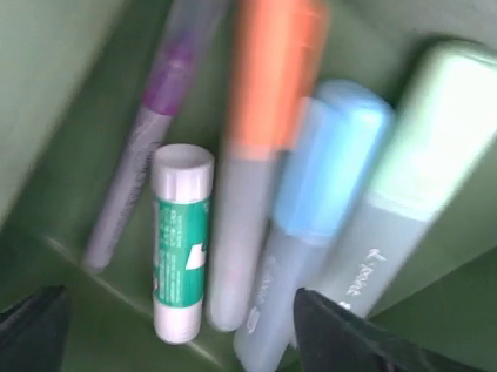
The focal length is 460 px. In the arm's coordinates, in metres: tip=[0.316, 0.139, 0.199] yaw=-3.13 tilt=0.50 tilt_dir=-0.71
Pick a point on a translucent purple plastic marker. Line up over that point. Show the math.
Translucent purple plastic marker: pixel (199, 4)
Spot straight below the gripper: (204, 261)
Error right in the picture ≈ -0.005 m
Error up in the picture ≈ 0.083 m
Picture right, in the arm's axes = (cos(yaw), sin(yaw)) = (cos(-3.13), sin(-3.13)) = (-1.000, -0.012)
Picture up, in the arm's axes = (-sin(yaw), cos(yaw)) = (0.012, -1.000)
Move = error right × picture right + error up × picture up = -0.005 × (-1.000, -0.012) + 0.083 × (0.012, -1.000) = (0.006, -0.083) m
Target = tip + move = (0.316, 0.139) + (0.006, -0.083) = (0.322, 0.056) m
Length of the move = √(0.006² + (-0.083)²) = 0.083 m
Already lined up (within 0.02 m)? 0.083 ≥ 0.02, so no
